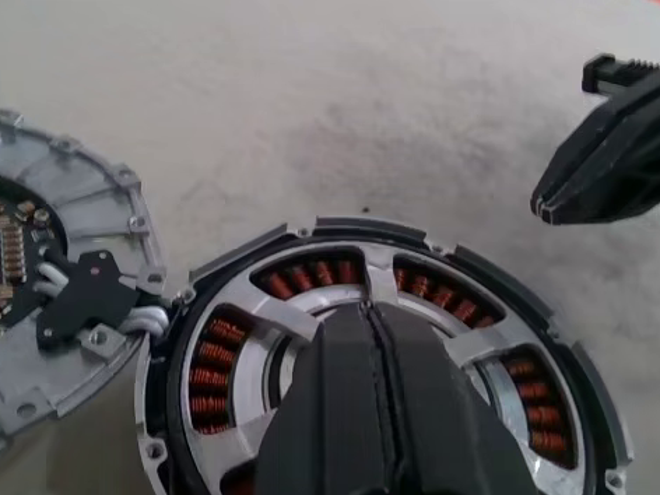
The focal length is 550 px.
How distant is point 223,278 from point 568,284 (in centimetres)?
12.9

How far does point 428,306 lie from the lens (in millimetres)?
137

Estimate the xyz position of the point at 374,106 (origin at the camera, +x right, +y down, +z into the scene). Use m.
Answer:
(0.020, -0.064, 0.253)

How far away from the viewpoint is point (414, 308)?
0.445 feet

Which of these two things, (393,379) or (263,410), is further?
(263,410)

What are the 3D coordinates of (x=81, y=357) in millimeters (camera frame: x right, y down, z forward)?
(-47, 21, 101)

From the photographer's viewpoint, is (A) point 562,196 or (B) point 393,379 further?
(A) point 562,196

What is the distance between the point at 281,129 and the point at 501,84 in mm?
146

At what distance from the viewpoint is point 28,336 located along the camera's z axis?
10.0 centimetres

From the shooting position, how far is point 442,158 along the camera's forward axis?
23.5cm

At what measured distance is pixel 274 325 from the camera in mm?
121

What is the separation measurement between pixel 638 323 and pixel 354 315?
0.444ft

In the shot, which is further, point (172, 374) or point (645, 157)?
point (645, 157)

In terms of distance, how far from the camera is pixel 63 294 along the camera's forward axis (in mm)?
107

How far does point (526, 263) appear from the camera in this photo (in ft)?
0.646

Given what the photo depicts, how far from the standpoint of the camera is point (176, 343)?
0.113 meters

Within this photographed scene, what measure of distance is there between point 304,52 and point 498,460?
249 millimetres

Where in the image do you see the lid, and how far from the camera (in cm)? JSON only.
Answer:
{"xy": [21, 369], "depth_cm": 9.5}
